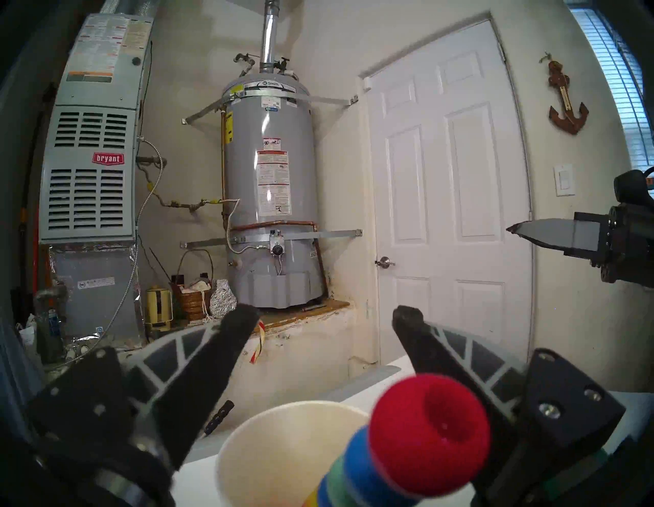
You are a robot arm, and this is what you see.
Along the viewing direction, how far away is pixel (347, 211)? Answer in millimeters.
1621 mm
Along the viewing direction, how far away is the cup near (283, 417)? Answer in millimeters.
144 mm
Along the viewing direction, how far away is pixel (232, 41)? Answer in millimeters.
1833 mm
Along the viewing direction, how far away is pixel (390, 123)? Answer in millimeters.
1379 mm
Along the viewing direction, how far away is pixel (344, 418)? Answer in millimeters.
142 mm
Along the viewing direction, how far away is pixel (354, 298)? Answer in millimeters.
1629 mm
